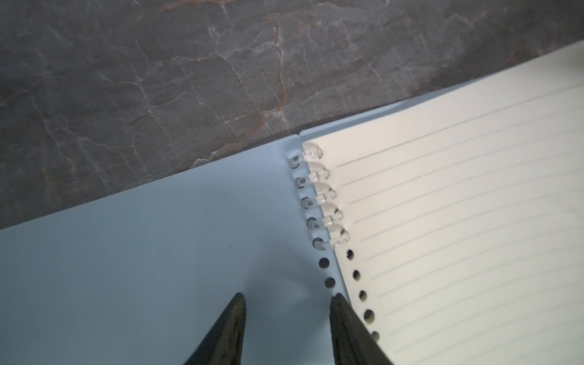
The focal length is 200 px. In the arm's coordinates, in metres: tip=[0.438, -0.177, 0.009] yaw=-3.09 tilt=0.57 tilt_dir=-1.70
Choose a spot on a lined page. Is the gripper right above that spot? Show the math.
Lined page: pixel (457, 179)
Going straight down, the gripper lands at: (289, 295)
Error right in the picture ≈ 0.091 m
Error up in the picture ≈ 0.053 m
Picture right, in the arm's axes = (cos(yaw), sin(yaw)) = (cos(-3.09), sin(-3.09)) = (-0.999, -0.052)
Picture up, in the arm's axes = (-sin(yaw), cos(yaw)) = (0.052, -0.999)
Move = error right × picture right + error up × picture up = 0.091 × (-0.999, -0.052) + 0.053 × (0.052, -0.999) = (-0.088, -0.058) m
Target = tip + move = (0.438, -0.177) + (-0.088, -0.058) = (0.350, -0.235) m
Length of the move = √((-0.088)² + (-0.058)²) = 0.105 m
Lined up (within 0.02 m)? 0.105 ≥ 0.02, so no
